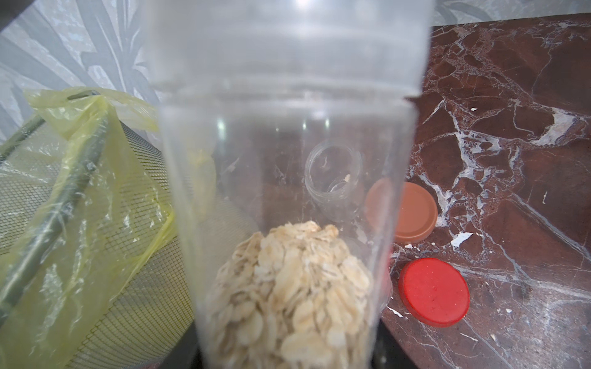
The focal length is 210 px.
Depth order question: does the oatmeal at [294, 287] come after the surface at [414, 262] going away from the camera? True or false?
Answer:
False
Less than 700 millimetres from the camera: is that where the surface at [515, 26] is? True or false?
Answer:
True
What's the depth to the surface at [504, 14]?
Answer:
402 millimetres
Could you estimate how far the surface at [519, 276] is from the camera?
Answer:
235 millimetres
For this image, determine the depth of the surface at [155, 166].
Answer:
197 millimetres
